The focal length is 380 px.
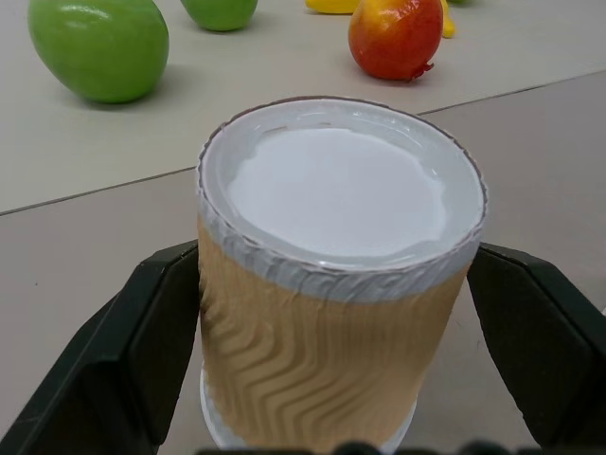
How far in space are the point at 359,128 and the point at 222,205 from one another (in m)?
0.043

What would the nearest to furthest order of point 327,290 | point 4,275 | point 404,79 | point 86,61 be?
1. point 327,290
2. point 4,275
3. point 86,61
4. point 404,79

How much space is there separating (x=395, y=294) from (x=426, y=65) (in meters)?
0.277

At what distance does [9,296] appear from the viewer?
0.143m

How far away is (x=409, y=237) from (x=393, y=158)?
0.027m

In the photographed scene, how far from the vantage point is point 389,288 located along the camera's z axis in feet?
0.198

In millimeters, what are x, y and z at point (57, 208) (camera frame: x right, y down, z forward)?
(-119, -10, 179)

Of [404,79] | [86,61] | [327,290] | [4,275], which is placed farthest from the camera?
[404,79]

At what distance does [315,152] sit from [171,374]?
5.6cm

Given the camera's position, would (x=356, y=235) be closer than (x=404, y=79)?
Yes

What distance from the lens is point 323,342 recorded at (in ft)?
0.209

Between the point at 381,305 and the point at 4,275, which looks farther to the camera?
the point at 4,275

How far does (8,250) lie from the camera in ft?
0.522

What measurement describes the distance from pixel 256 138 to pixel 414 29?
23.0cm

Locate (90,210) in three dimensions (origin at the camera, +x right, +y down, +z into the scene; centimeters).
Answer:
(-10.2, -0.9, 17.7)

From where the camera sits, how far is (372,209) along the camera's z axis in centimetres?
7.4

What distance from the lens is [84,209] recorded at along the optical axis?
17.8cm

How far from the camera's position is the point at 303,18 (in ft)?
1.317

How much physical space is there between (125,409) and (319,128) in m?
0.071

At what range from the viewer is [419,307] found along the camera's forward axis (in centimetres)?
6.5

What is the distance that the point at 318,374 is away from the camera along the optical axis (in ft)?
0.220

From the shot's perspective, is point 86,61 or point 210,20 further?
point 210,20

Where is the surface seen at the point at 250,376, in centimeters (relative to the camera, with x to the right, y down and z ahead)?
(-1.0, 2.9, 7.4)
